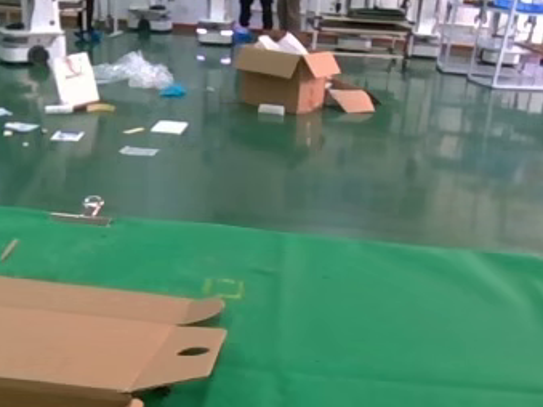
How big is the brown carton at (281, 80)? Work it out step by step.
Real size ~ 59.6 cm
Edges: (239, 77), (325, 84)
Size in the image = sqrt((325 - 239)**2 + (84 - 77)**2) = 86 px
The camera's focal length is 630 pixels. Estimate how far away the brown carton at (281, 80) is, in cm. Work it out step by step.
Depth = focal length * real size / size in the image = 630 * 59.6 / 86 = 436.6 cm
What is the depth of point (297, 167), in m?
3.324
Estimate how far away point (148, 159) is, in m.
3.290
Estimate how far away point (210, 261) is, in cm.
68.1
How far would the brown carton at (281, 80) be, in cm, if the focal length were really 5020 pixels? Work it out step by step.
Depth = focal length * real size / size in the image = 5020 * 59.6 / 86 = 3479.0 cm
